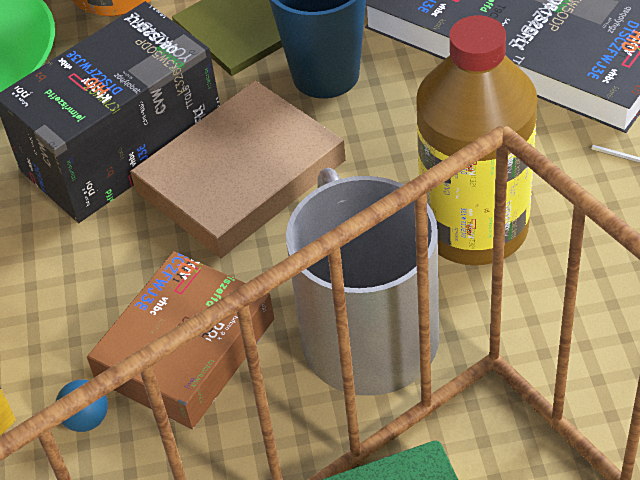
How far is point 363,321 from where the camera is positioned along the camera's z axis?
0.723m

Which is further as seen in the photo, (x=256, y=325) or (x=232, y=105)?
(x=232, y=105)

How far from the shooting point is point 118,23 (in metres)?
0.891

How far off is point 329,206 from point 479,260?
4.59 inches

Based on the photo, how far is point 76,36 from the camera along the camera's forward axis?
0.993 meters

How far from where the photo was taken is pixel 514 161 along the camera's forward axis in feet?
2.523

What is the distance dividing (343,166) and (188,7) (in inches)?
7.57

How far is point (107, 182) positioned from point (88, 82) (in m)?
0.065

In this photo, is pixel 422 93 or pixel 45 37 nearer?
pixel 422 93

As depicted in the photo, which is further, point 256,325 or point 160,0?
point 160,0

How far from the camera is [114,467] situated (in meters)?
0.762

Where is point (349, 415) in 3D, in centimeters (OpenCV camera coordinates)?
(1.5, 9.1, 71.2)

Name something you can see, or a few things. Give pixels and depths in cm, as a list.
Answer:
- bottle (460, 118): 74.6 cm

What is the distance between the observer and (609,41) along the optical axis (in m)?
0.914

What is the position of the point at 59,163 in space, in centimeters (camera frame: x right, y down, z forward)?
(-15.9, -4.7, 83.3)

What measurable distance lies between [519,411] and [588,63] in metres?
0.261

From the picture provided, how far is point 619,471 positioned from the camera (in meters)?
0.726

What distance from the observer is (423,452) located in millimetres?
718
